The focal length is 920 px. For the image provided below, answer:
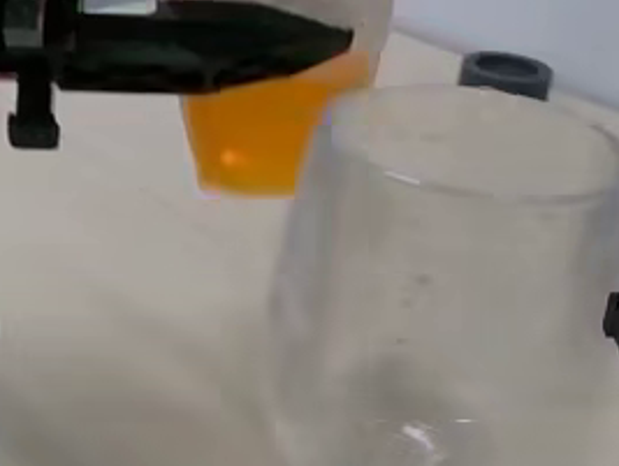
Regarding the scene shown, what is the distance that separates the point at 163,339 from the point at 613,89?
435mm

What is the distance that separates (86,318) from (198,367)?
0.194ft

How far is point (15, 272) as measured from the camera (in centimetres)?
42.1

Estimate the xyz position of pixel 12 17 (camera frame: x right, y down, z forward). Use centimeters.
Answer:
(-6.5, -4.8, 19.5)

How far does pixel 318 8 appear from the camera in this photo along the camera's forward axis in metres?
0.224

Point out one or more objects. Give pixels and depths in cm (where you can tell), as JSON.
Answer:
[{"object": "orange drink", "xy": [253, 137], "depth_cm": 24.9}, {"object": "bowl", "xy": [453, 307]}]

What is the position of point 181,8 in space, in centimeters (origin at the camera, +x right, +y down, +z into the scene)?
(-3.1, -5.4, 21.6)

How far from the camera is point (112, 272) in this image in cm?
42.9

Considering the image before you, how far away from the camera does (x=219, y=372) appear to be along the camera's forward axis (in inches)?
14.61

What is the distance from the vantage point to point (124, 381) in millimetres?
359

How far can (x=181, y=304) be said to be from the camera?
411 millimetres

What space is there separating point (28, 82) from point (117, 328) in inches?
7.65

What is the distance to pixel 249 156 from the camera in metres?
0.253

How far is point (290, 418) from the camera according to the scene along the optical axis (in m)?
0.186
